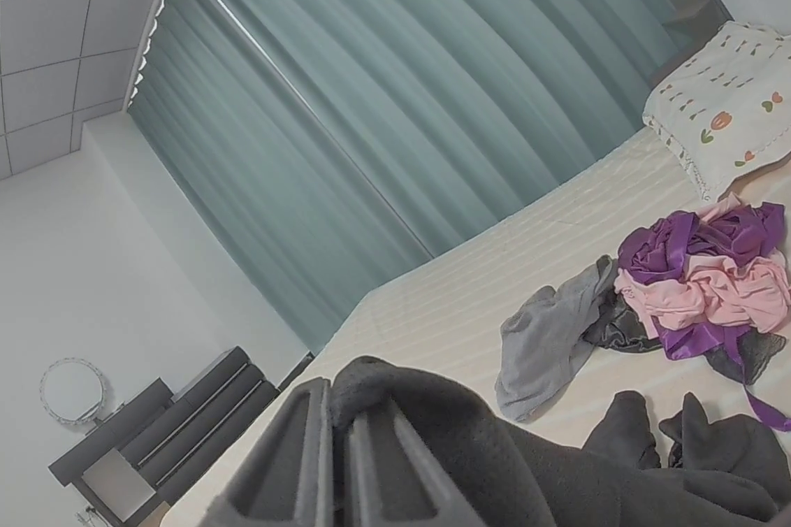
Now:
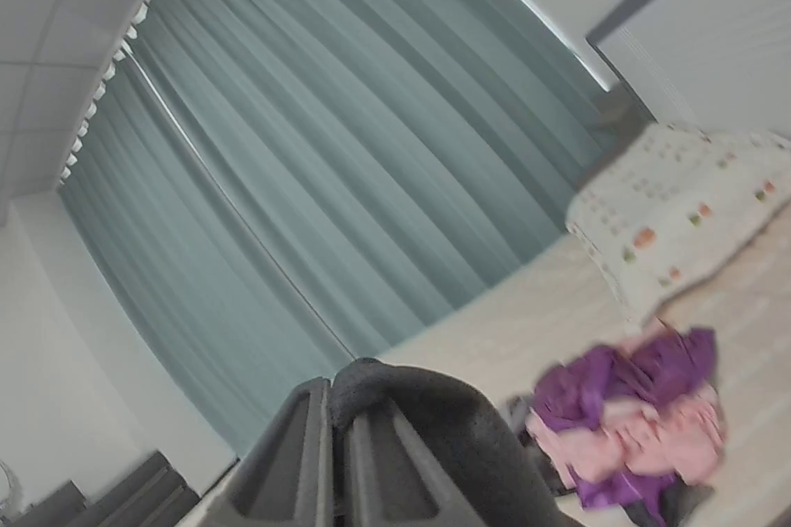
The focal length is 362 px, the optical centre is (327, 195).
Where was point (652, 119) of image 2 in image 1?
[728, 17]
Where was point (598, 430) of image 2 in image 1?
[682, 280]
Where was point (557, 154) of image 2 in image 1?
[634, 49]
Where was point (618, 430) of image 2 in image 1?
[700, 281]
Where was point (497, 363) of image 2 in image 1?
[575, 244]
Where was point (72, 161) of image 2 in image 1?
[138, 80]
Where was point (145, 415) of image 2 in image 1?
[226, 315]
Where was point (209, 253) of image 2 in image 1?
[283, 154]
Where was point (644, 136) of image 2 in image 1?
[720, 34]
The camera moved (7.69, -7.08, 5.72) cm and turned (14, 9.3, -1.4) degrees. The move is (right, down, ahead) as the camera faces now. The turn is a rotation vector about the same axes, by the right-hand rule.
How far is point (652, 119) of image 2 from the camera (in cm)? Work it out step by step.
In image 1: (728, 17)
Lens distortion: too large to triangulate
Depth by eye ≈ 89.3 cm
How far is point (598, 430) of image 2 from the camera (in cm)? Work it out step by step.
In image 1: (682, 280)
Lens distortion: too large to triangulate
Depth by eye ≈ 32.5 cm
